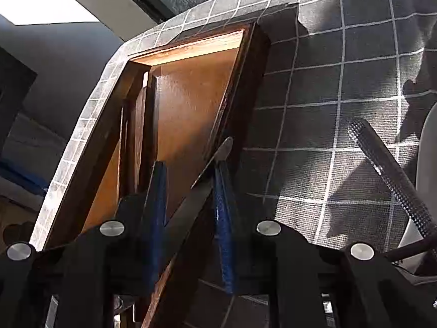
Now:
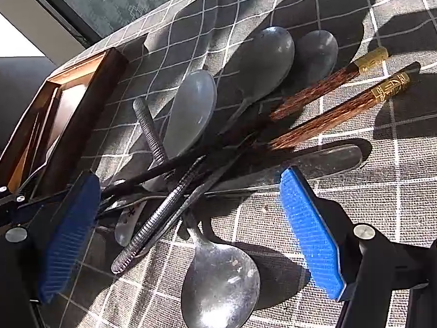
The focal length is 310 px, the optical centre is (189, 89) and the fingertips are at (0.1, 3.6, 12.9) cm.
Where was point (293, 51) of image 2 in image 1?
out of view
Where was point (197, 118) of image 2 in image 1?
out of view
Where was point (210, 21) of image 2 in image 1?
[402, 1]
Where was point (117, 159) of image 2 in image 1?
[313, 207]
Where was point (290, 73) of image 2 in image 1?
out of view
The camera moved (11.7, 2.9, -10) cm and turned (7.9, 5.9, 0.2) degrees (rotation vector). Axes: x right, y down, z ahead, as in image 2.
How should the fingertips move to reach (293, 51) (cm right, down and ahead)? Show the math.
Same point in image 1: out of view, so can't triangulate
Depth by eye ≈ 19.8 cm
Right of the camera ≈ 6.9 cm
Down from the camera ≈ -2.6 cm
Offset = (right, down, depth) - fingertips = (6.9, -2.6, 19.8) - (0.1, 3.6, 12.9) = (6.8, -6.2, 6.9) cm
Between the fingers? no
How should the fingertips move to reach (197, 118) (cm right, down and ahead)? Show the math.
Same point in image 1: out of view, so can't triangulate
Depth by eye ≈ 20.5 cm
Right of the camera = (x - centre x) · depth / focal length = (197 - 189) · 20.5 / 310 = 0.5 cm
Down from the camera = (y - centre y) · depth / focal length = (118 - 89) · 20.5 / 310 = 1.9 cm
Offset = (right, down, depth) - fingertips = (0.5, 1.9, 20.5) - (0.1, 3.6, 12.9) = (0.4, -1.7, 7.6) cm
Between the fingers? no
